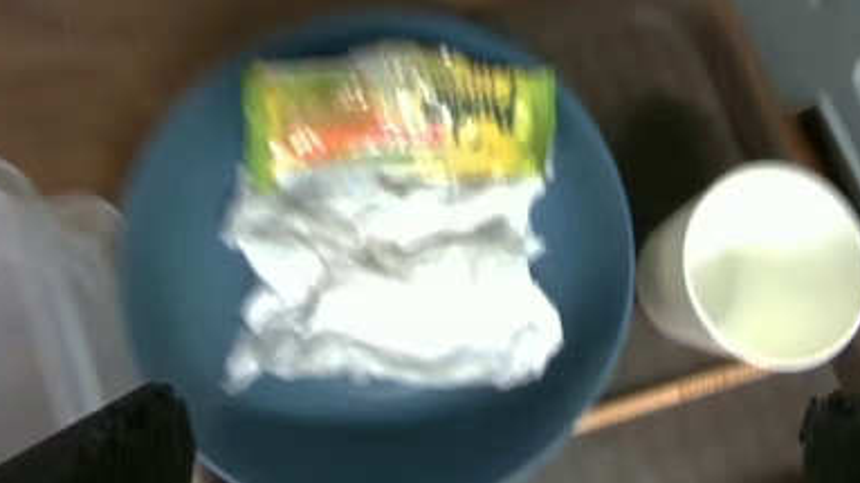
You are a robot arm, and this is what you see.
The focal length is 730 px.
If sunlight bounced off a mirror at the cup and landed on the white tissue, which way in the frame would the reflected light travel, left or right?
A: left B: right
A
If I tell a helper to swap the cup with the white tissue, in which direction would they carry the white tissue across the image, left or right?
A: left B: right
B
